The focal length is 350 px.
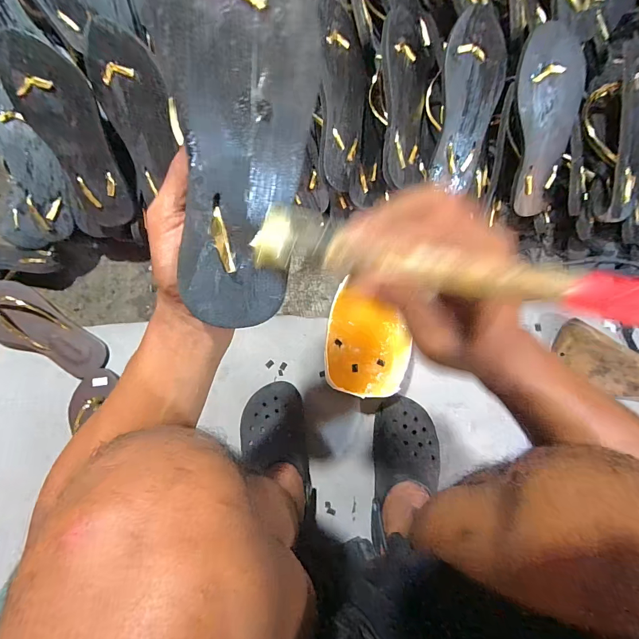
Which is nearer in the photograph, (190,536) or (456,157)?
(190,536)

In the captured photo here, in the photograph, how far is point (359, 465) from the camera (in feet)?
1.92

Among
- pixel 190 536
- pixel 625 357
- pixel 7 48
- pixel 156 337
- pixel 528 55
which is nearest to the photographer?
pixel 190 536

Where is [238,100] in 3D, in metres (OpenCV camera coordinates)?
(-0.046, -0.123, 0.197)

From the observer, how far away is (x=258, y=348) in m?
0.62

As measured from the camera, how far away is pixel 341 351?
598 mm

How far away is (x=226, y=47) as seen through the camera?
0.617 ft

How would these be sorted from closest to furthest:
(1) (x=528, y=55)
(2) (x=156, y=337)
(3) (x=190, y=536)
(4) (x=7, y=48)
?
(3) (x=190, y=536) < (2) (x=156, y=337) < (4) (x=7, y=48) < (1) (x=528, y=55)

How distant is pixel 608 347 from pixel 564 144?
1.076 ft

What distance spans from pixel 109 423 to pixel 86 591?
0.528ft

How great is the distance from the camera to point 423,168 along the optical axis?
21.13 inches

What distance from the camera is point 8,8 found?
516mm

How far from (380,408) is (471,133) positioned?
0.44 meters

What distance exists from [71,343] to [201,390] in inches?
18.37

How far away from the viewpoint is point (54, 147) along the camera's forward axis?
0.48 metres

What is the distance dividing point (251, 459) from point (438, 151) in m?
0.54

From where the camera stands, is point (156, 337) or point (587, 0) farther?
point (587, 0)

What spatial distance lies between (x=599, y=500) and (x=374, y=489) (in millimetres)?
455

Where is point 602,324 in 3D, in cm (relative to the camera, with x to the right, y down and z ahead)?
(51.3, 0.9, 63.4)

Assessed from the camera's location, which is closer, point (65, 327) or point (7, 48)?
point (7, 48)

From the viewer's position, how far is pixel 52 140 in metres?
0.48

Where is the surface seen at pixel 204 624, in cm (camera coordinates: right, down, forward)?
(-3.9, 10.4, 11.9)

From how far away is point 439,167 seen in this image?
518mm
